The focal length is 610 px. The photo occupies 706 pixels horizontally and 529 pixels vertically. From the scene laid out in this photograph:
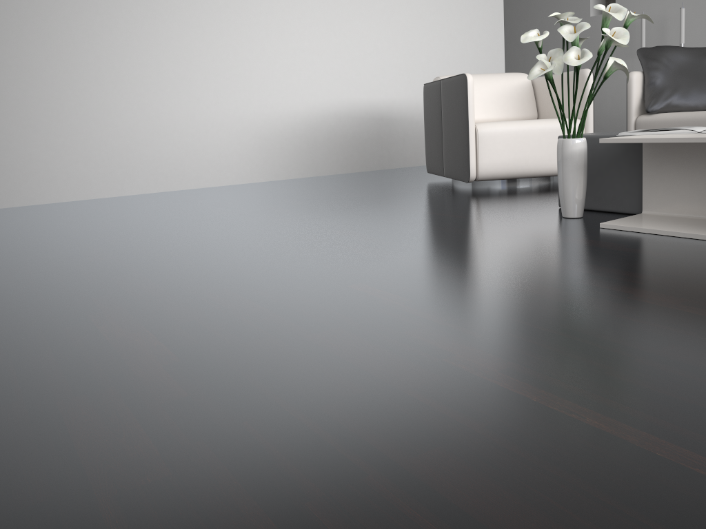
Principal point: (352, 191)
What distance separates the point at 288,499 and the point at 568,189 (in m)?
1.94

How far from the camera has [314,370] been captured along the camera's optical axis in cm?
101

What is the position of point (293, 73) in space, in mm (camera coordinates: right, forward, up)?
(-472, 4809, 938)

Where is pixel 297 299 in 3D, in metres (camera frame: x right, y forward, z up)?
(-0.13, 1.44, -0.26)

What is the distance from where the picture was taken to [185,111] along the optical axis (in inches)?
171

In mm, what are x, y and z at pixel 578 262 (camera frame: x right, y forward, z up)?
(615, 1659, -194)

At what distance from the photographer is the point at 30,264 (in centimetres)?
201

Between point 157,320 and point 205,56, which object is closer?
point 157,320

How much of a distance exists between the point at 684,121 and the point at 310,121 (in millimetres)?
2669

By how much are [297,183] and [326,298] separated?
3.04 metres

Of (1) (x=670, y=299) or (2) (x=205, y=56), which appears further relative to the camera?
(2) (x=205, y=56)

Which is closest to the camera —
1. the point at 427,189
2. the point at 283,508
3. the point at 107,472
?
the point at 283,508

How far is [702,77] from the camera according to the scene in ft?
12.5

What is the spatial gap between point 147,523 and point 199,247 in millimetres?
1556

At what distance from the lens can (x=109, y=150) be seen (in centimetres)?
408

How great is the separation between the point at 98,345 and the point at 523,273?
1.02 meters

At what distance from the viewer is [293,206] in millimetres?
3158

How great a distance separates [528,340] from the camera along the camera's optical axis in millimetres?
1101

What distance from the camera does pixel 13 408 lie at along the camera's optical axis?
928 mm

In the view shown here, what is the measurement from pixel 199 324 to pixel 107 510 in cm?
63

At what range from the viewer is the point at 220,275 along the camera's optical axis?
5.65 ft

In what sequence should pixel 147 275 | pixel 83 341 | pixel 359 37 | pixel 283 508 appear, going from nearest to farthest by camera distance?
pixel 283 508, pixel 83 341, pixel 147 275, pixel 359 37

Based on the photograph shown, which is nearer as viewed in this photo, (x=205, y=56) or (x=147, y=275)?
(x=147, y=275)
